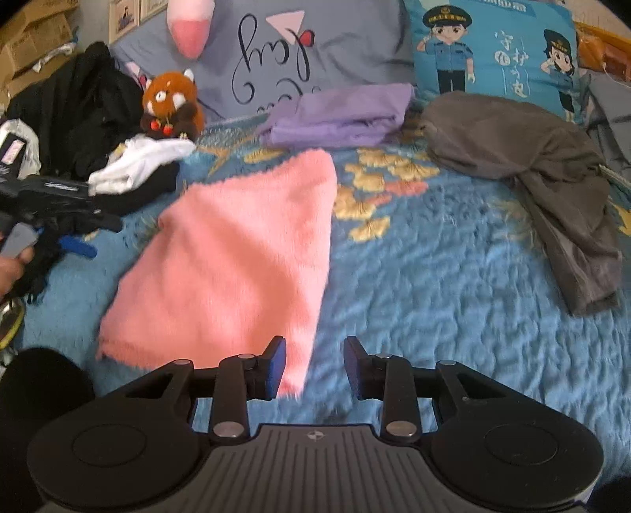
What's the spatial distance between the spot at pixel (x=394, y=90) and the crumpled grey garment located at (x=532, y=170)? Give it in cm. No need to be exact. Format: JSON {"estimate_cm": 26}
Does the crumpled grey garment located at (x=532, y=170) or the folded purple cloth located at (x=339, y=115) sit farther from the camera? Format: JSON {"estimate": "folded purple cloth"}
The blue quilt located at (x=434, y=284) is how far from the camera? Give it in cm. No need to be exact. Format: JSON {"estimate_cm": 23}
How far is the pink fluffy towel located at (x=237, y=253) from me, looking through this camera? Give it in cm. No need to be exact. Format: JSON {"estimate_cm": 29}
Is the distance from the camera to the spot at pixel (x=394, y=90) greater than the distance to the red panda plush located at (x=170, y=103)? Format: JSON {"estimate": false}
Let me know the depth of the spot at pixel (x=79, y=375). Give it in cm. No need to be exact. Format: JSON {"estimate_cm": 26}
